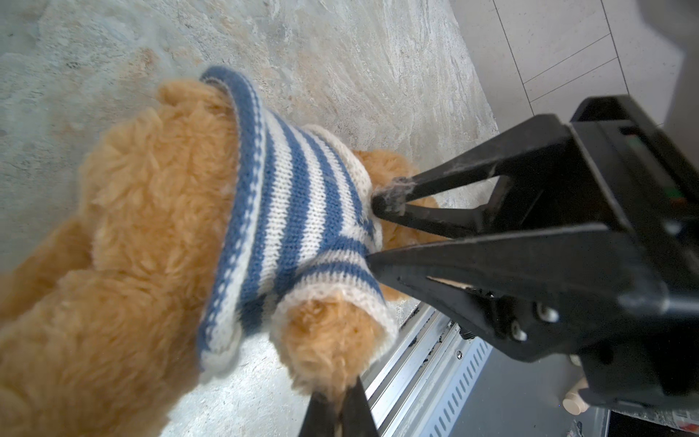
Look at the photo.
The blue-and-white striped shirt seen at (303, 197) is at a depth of 9 cm.
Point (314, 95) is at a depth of 27 cm.
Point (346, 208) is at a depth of 11 cm.
